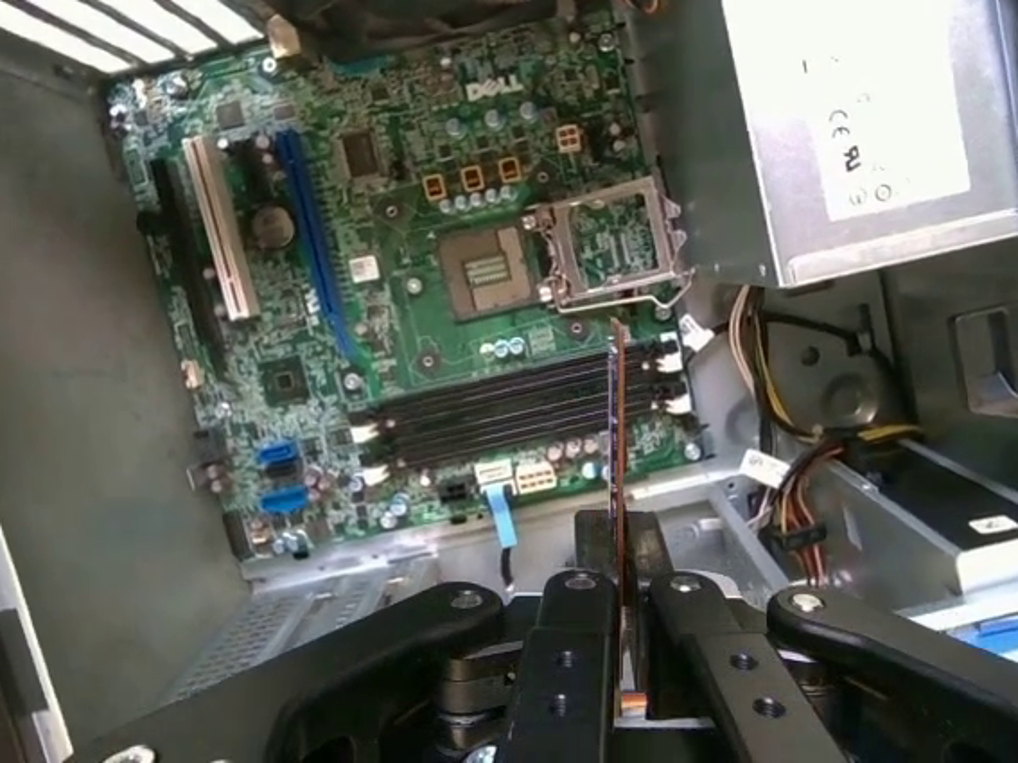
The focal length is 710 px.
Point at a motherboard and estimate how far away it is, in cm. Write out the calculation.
Pixel: (404, 243)
Opposite edges: (172, 327), (676, 214)
Span in the image = √((676 - 172)² + (327 - 214)²) = 517 px
Physical span ≈ 25.1 cm
Distance from the camera = focal length · physical span / span in the image = 710 · 25.1 / 517 = 34.5 cm
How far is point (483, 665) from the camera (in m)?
0.105
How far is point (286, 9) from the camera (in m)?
0.225
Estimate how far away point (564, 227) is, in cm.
33.9
